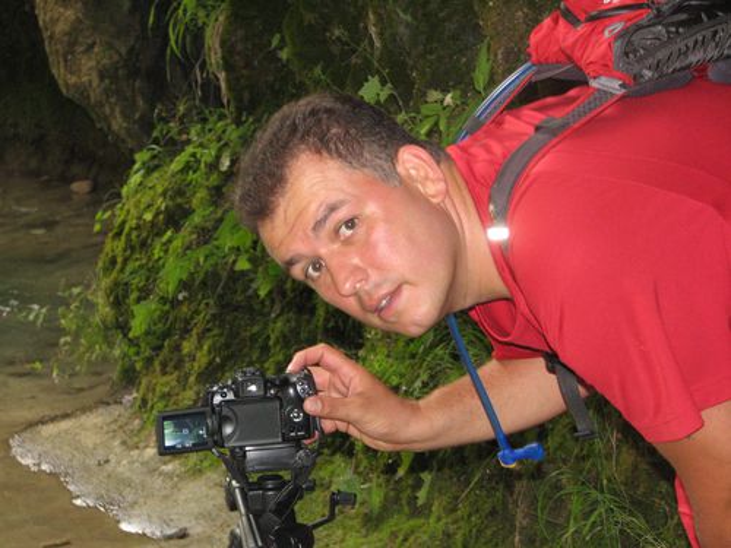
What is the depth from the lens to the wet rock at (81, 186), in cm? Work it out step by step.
Edge pixels: (69, 187), (93, 187)
Real size across the view ≈ 21.0 cm
Size in the image = 93 - 69 = 24 px
Focal length ≈ 1240 px
Depth = focal length * real size / size in the image = 1240 * 21.0 / 24 = 1085.0 cm
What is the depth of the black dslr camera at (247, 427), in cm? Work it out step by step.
Edge pixels: (156, 421), (317, 421)
Real size across the view ≈ 30.5 cm
Size in the image = 317 - 156 = 161 px
Depth = focal length * real size / size in the image = 1240 * 30.5 / 161 = 234.9 cm
